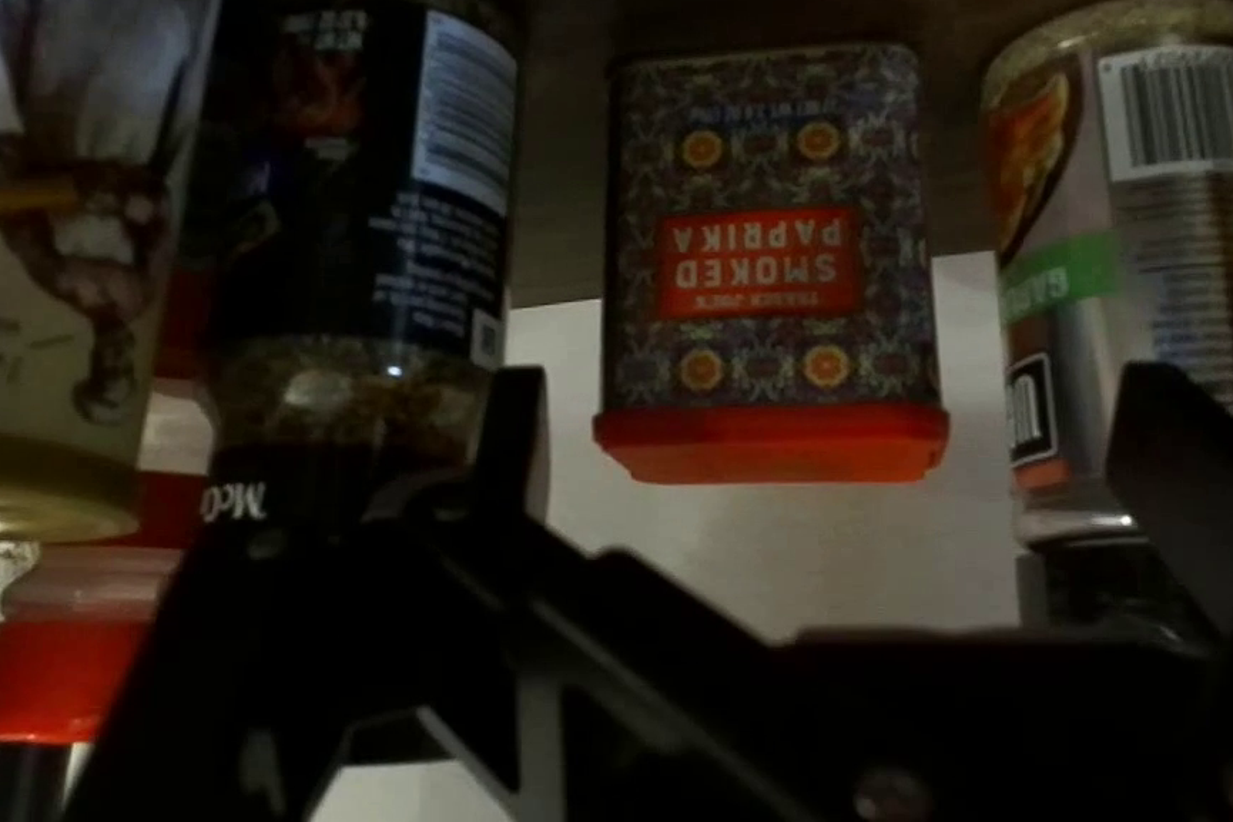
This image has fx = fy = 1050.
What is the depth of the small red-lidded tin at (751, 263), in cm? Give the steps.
Real span ≈ 6.0 cm
Endpoints: (607, 265), (928, 262)
Span in pixels = √((928 − 607)² + (265 − 262)²) = 321 px
Depth = focal length × real span / span in pixels = 1050 × 6.0 / 321 = 19.6 cm
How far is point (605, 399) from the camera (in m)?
0.196
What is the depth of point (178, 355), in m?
0.180
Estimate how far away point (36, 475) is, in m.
0.115
